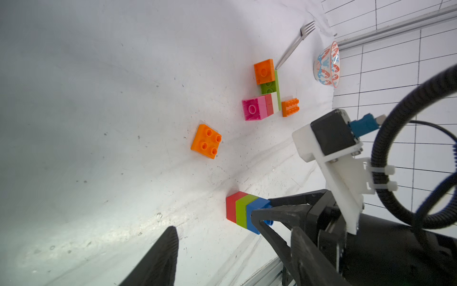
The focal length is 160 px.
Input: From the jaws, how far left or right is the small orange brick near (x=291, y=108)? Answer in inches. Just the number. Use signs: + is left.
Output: -4.9
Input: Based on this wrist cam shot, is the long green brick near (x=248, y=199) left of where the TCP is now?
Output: Nope
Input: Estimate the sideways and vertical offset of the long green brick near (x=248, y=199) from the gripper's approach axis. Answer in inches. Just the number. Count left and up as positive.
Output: (-0.7, -3.2)
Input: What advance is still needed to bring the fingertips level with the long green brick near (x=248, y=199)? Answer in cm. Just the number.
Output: 10.8
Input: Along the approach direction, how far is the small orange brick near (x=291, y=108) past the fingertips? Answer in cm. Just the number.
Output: 29.7
